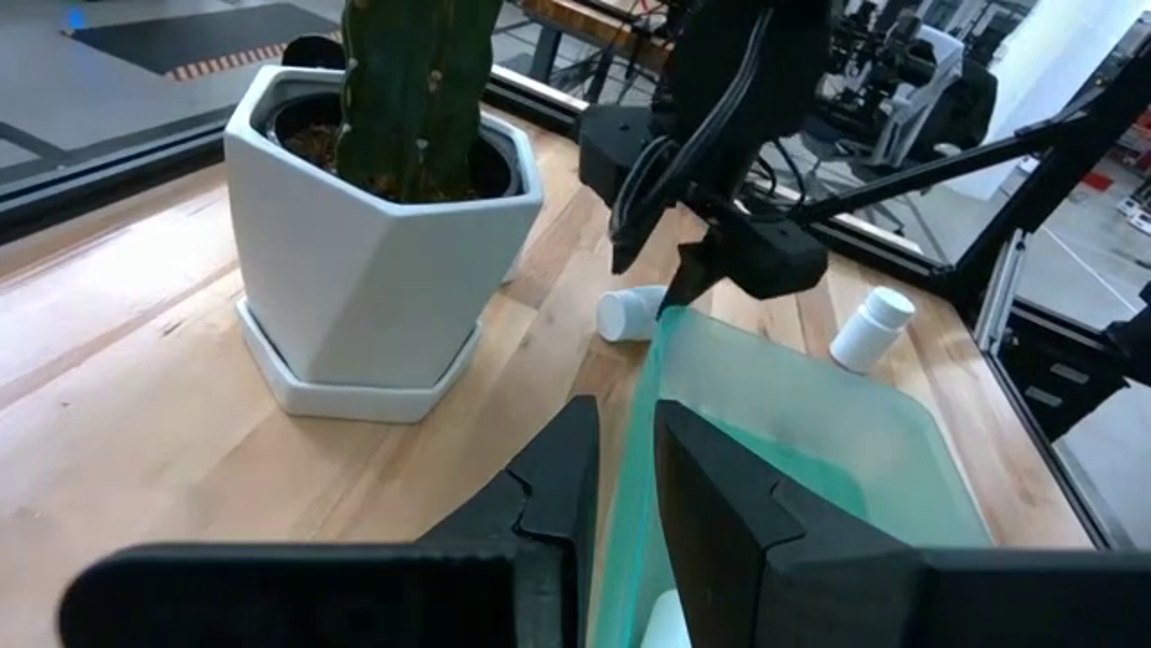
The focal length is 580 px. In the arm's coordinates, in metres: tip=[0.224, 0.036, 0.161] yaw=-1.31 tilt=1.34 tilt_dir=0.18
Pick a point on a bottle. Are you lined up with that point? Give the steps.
Bottle: pixel (873, 330)
Spot straight below the gripper: below the picture
Offset right in the picture: about 0.283 m
Offset up in the picture: about 0.322 m
Picture right, in the arm's axes = (cos(yaw), sin(yaw)) = (cos(-1.31), sin(-1.31)) = (0.258, -0.966)
Picture up, in the arm's axes = (-sin(yaw), cos(yaw)) = (0.966, 0.258)
Move = offset right * picture right + offset up * picture up = 0.283 * (0.258, -0.966) + 0.322 * (0.966, 0.258) = (0.384, -0.190) m
Goal = tip + move = (0.224, 0.036) + (0.384, -0.190) = (0.608, -0.154) m
Length of the move = sqrt(0.384^2 + (-0.190)^2) = 0.428 m
Lined up (within 0.02 m)? 0.428 >= 0.02, so no
